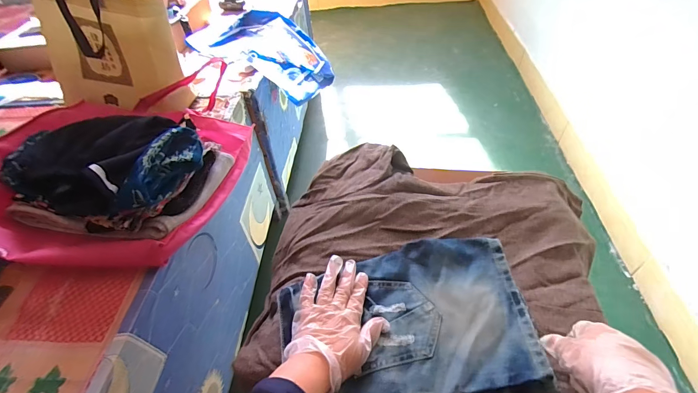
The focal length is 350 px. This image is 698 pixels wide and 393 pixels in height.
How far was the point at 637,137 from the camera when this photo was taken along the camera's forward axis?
3.364 ft

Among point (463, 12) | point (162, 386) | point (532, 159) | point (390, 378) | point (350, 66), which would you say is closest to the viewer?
point (390, 378)

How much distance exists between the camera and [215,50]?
1.094 metres

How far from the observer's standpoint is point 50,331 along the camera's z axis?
0.485 m

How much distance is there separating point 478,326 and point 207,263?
50.6 centimetres

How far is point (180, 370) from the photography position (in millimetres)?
586

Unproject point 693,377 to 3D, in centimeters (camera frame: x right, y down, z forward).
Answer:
(78.2, 40.9, 81.3)

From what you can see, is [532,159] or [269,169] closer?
[269,169]

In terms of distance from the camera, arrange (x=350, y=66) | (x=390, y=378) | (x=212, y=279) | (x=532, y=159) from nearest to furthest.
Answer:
(x=390, y=378) < (x=212, y=279) < (x=532, y=159) < (x=350, y=66)

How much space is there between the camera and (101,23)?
67.2cm

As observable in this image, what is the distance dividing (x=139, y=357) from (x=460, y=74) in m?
1.842

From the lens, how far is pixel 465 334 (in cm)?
50.5

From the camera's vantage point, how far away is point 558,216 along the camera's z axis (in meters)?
0.645

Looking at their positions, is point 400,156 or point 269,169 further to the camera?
point 269,169

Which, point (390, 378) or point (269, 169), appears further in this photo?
point (269, 169)

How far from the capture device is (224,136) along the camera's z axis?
2.485 feet

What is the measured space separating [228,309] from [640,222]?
1131 millimetres

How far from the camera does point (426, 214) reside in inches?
25.87

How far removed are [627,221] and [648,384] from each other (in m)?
0.928

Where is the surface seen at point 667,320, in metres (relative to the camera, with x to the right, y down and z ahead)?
(0.789, 0.306, 0.884)

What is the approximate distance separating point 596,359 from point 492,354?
0.148 metres

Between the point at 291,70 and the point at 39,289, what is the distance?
79.1cm

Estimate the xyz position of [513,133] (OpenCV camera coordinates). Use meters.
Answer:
(0.710, -0.275, 1.511)
